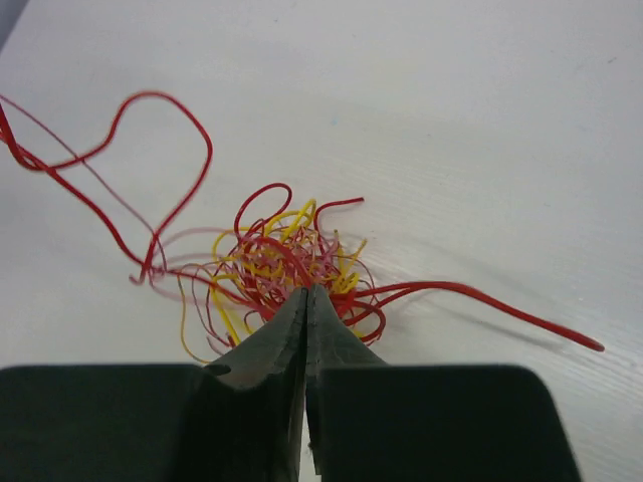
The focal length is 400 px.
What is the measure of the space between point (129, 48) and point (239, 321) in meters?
0.322

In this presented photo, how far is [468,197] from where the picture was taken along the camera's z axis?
26.7 centimetres

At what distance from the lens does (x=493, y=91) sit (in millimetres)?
278

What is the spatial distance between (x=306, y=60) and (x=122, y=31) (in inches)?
9.24

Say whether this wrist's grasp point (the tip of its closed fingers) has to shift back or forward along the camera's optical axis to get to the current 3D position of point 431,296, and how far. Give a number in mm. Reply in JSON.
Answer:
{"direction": "forward", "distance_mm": 111}

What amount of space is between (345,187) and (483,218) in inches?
3.94

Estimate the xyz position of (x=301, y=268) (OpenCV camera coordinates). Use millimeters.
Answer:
(-14, 16, 265)

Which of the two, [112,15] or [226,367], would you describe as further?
[112,15]

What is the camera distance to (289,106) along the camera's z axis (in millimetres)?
330

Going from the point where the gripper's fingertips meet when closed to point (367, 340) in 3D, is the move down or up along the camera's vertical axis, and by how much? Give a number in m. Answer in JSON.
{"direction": "down", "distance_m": 0.045}

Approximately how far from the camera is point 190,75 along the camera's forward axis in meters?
0.376

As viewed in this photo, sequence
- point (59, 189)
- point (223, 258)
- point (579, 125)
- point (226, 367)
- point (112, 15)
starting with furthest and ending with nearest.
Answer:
point (112, 15)
point (59, 189)
point (223, 258)
point (579, 125)
point (226, 367)

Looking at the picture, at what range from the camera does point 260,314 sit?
11.25 inches

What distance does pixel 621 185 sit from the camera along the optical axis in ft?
0.784

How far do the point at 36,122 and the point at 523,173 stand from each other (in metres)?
0.493

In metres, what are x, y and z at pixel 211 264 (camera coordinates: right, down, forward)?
(-0.090, 0.017, 0.319)

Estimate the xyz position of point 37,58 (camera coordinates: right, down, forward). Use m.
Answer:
(-0.338, -0.219, 0.464)

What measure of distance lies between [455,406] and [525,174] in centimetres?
26.4

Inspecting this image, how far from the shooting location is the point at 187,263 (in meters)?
0.327

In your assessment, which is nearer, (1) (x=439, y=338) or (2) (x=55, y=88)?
(1) (x=439, y=338)

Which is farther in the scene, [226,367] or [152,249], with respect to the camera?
[152,249]

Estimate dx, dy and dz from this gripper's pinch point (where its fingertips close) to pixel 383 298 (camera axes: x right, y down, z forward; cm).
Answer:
(4.6, 1.8, 12.0)

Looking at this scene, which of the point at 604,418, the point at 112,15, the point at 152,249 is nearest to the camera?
the point at 604,418

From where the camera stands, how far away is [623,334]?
0.222 meters

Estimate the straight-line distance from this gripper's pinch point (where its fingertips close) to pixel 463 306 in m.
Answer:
0.141

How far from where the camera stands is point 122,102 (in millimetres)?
399

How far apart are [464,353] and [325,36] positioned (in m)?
0.275
